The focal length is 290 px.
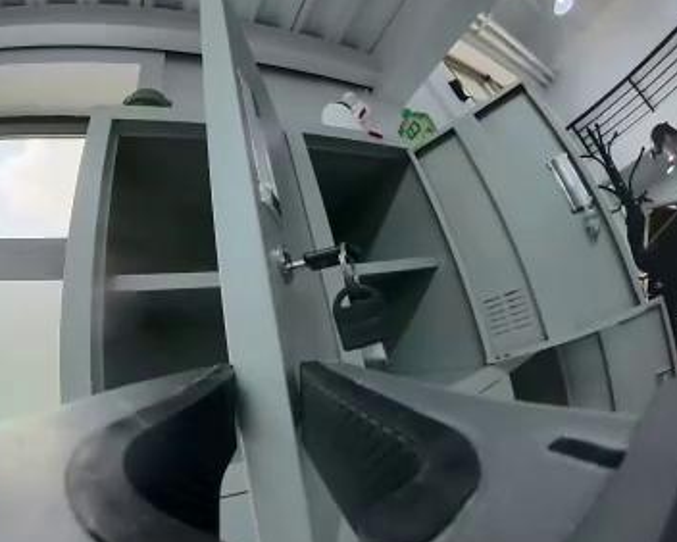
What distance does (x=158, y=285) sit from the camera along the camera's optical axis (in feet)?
0.972

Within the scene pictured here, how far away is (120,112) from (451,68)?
4.858 meters

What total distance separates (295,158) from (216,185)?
0.320 meters

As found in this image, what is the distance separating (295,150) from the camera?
410mm

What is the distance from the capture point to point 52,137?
77.5cm

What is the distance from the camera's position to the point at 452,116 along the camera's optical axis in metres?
1.916

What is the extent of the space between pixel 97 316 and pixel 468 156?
0.610 m

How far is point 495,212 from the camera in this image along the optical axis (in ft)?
1.596

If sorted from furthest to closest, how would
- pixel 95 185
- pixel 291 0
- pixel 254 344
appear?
pixel 291 0 → pixel 95 185 → pixel 254 344

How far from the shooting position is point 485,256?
50.2 centimetres

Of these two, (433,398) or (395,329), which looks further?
(395,329)

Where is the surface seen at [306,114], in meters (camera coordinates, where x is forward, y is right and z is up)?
(1.145, -0.115, 0.678)

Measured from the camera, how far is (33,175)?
70.6 cm

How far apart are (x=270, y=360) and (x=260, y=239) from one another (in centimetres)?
4.7

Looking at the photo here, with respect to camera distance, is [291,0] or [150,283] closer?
[150,283]

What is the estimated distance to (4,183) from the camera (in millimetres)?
629

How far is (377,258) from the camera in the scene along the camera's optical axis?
0.717 m

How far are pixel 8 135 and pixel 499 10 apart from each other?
19.618 ft

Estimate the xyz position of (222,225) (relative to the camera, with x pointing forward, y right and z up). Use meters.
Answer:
(0.110, -0.047, 0.018)

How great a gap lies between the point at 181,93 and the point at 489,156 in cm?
103.7

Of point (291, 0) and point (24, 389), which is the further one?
point (291, 0)

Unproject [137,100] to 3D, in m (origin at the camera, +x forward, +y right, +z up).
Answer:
(0.374, -0.346, 0.300)

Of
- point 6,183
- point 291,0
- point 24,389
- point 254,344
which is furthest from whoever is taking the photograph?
point 291,0
